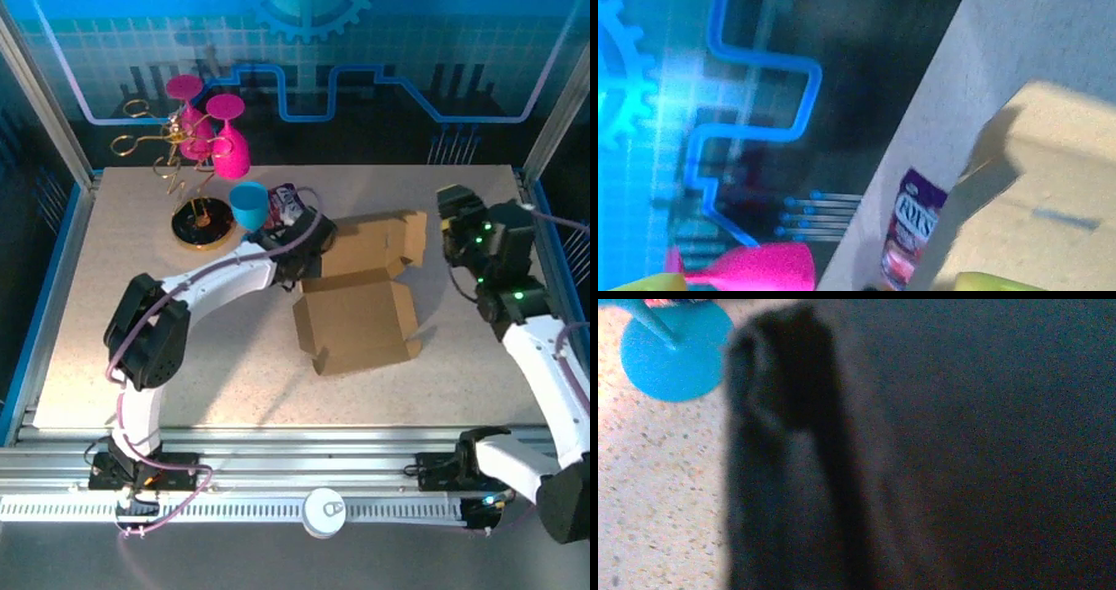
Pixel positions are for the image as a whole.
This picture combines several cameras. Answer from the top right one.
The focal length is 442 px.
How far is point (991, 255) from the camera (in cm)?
27.3
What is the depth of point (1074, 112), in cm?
21.0
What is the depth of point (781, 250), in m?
0.564
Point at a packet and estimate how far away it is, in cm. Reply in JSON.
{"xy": [915, 225], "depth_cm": 54.0}
